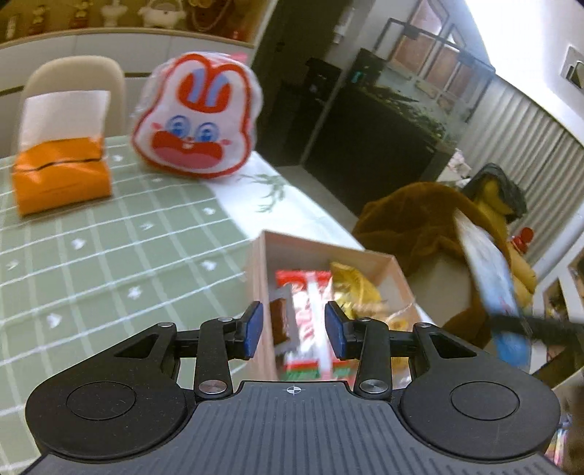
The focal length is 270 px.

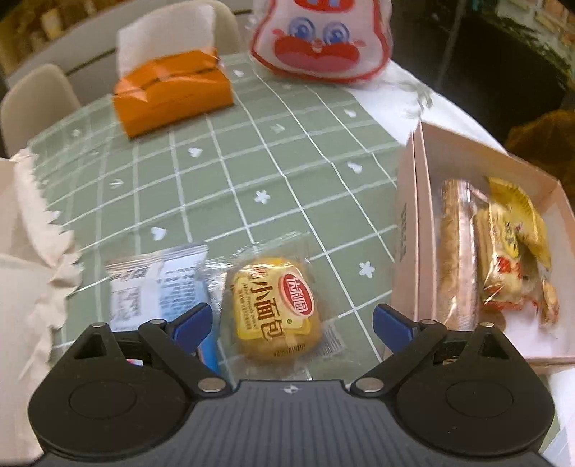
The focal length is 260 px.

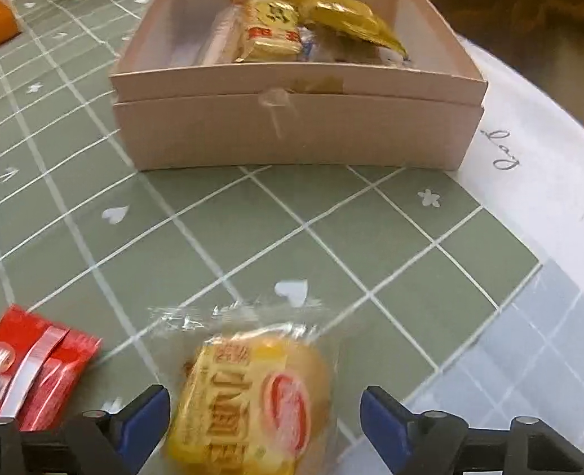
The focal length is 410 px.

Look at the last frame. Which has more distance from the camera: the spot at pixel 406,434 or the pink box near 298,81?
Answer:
The pink box near 298,81
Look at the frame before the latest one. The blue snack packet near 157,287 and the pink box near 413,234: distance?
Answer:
7.2 inches
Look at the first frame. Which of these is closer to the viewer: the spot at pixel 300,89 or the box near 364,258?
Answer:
The box near 364,258
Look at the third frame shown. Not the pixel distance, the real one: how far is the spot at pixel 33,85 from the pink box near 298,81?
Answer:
10.5 inches
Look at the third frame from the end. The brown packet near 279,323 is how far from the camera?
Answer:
10.1 inches
